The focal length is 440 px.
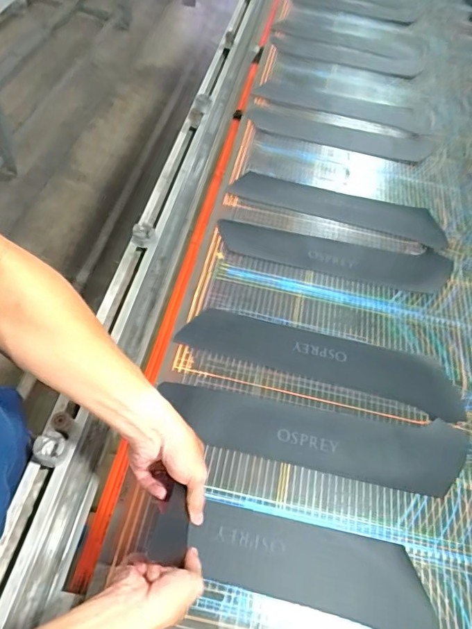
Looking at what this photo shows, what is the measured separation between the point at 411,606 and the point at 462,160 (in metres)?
0.987

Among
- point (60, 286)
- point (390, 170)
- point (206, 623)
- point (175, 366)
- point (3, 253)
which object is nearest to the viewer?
point (3, 253)

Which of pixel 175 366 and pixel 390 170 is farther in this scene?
pixel 390 170

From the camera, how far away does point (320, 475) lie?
0.637 m

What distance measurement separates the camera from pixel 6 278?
0.399 metres

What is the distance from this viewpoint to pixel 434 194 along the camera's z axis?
1.019 m

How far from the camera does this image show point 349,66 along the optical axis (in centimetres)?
136.6

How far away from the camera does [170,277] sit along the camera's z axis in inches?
32.60

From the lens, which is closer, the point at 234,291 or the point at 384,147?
the point at 234,291

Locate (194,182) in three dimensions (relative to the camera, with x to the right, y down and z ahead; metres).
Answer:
(-0.094, -0.294, 0.981)

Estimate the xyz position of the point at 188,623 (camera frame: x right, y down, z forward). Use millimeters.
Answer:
(-56, 366, 519)

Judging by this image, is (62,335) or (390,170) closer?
(62,335)

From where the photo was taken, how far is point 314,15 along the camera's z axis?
5.272 feet

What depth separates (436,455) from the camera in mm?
662

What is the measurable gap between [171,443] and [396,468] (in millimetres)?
359

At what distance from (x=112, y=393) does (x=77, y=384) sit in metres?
0.036

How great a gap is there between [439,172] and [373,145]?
0.172 metres

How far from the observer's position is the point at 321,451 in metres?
0.658

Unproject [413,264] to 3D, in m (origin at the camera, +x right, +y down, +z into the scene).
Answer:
(0.361, -0.102, 0.893)

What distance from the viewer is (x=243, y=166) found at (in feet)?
3.353

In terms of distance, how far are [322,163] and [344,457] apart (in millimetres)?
709

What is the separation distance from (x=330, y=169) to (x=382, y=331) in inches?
18.22

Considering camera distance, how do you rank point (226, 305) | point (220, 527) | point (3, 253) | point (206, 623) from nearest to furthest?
point (3, 253) < point (206, 623) < point (220, 527) < point (226, 305)
